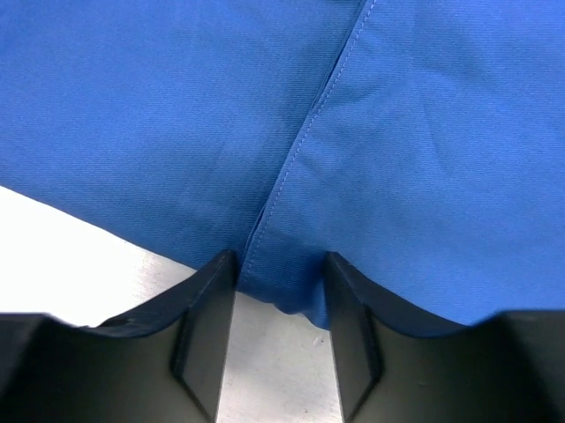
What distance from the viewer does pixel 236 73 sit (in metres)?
0.139

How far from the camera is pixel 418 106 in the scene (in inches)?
5.62

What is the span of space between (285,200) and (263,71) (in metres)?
0.053

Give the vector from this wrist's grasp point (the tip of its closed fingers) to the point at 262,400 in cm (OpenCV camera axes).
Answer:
(-0.5, 7.0, 1.1)

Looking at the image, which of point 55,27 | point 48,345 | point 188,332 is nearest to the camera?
point 48,345

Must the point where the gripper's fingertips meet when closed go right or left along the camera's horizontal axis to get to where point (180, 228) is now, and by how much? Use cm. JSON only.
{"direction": "left", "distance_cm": 3.7}

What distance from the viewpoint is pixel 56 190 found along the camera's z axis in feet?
0.436

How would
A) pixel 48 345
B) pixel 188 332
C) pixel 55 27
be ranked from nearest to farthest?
pixel 48 345
pixel 188 332
pixel 55 27

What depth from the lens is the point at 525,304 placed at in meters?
0.144

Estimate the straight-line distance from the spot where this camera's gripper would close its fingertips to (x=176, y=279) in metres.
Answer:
0.044

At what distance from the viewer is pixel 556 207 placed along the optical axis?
0.143 metres

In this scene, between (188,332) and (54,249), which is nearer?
(188,332)

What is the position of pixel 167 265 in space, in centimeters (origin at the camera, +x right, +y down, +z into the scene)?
(-4.9, 2.4, 14.9)

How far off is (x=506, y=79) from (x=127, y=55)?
0.154 meters

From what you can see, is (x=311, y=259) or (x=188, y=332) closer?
(x=188, y=332)

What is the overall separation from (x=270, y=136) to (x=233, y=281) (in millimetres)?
62

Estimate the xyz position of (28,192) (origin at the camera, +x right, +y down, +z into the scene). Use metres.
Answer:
(-0.099, -0.007, 0.135)

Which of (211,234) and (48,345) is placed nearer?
(48,345)

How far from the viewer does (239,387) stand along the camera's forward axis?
0.518ft

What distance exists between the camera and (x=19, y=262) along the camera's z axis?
0.461 ft

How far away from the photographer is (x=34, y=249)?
141 millimetres

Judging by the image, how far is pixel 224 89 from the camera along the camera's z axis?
5.44 inches

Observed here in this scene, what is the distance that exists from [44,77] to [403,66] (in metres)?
0.141

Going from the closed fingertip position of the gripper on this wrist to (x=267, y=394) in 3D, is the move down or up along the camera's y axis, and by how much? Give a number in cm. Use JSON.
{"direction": "down", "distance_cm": 6.7}

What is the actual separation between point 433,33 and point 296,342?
14.5cm

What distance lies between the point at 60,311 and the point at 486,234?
181 mm

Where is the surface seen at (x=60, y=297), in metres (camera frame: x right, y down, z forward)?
(-0.092, 0.037, 0.144)
